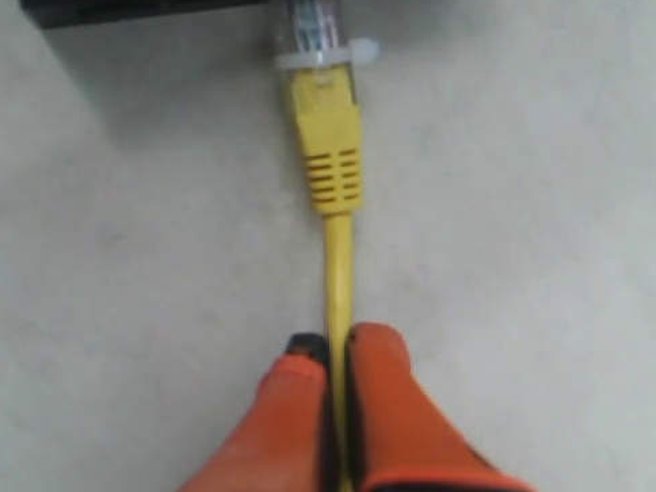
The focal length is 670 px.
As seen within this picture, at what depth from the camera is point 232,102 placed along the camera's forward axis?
0.128 metres

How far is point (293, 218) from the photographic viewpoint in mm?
135

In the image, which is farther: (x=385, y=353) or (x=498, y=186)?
(x=498, y=186)

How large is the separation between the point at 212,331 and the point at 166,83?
4.9 centimetres

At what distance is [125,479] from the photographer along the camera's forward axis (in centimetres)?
13.4

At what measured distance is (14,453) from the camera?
126mm

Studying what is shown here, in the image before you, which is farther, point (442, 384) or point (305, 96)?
point (442, 384)

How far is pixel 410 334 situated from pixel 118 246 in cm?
6.4

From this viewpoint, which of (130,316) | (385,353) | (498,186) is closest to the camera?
(385,353)

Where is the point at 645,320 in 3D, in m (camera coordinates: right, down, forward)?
(0.079, 0.018, 0.168)

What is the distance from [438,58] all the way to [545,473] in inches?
4.00

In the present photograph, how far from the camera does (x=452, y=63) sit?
14.1cm

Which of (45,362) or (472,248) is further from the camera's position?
(472,248)

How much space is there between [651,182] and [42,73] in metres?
0.137

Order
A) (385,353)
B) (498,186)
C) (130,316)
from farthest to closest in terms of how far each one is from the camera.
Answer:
(498,186) → (130,316) → (385,353)

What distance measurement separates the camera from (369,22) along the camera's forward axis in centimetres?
13.4

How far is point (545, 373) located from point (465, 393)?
2.1cm

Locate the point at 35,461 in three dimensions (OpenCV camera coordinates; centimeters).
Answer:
(-5.4, 4.0, 12.8)

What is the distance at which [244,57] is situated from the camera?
0.417 ft

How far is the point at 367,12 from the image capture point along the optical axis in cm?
13.4

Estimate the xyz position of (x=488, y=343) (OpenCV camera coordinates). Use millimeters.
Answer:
(37, 22, 155)

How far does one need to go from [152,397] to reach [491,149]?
8.8 cm

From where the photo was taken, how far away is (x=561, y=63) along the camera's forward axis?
14.9cm
